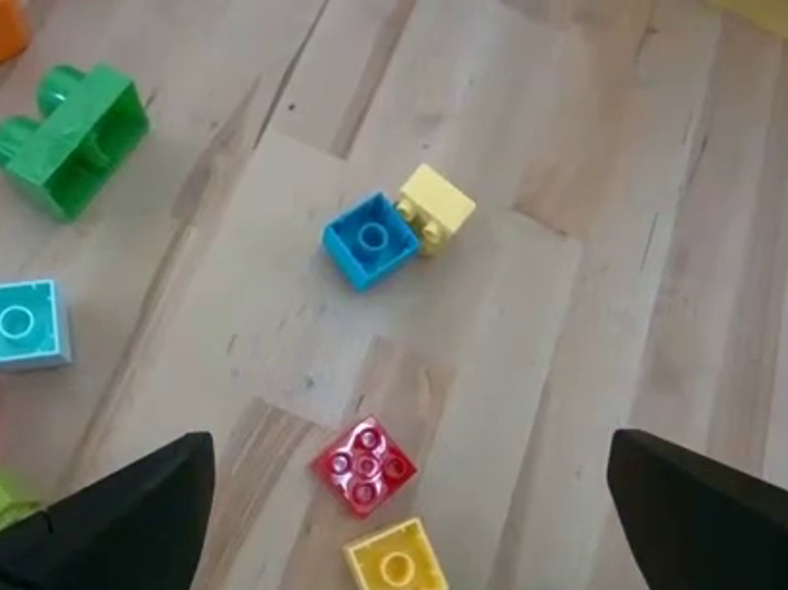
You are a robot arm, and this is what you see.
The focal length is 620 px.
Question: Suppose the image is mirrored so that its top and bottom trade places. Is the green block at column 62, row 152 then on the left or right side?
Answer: Left.

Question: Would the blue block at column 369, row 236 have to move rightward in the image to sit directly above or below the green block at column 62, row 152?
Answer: No.

